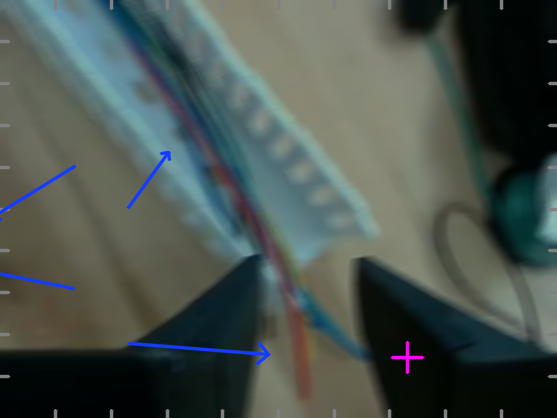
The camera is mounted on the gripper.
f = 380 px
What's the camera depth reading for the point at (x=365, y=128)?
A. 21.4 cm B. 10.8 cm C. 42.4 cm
A
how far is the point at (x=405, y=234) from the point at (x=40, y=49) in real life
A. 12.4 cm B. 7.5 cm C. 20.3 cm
C
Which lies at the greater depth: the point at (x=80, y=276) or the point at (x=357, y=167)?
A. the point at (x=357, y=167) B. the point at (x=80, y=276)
A
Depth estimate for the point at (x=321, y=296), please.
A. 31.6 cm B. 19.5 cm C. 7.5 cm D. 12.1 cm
B
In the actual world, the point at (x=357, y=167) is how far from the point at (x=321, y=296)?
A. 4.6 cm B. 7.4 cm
B
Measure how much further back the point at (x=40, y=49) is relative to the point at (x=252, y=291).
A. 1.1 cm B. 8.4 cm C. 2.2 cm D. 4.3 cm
B
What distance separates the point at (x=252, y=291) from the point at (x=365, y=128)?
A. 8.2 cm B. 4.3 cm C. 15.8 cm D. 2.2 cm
C
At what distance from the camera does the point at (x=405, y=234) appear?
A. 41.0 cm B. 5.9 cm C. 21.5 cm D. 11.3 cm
C
